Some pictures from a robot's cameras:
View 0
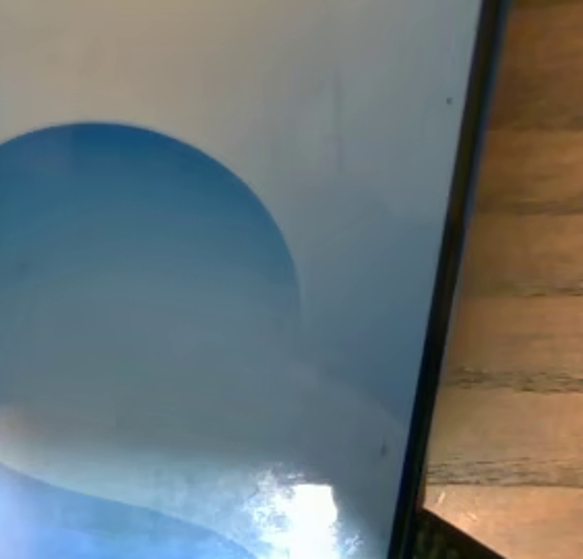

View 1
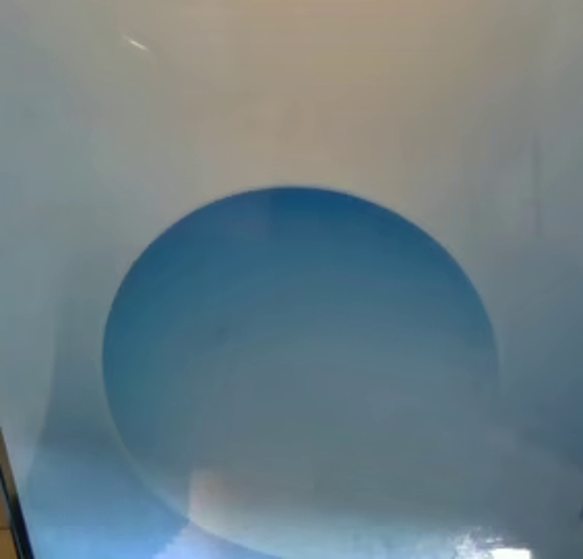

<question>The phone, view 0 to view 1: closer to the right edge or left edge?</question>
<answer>right edge</answer>
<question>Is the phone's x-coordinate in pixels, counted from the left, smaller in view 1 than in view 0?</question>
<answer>no</answer>
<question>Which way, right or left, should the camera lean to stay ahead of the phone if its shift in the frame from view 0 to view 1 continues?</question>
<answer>right</answer>
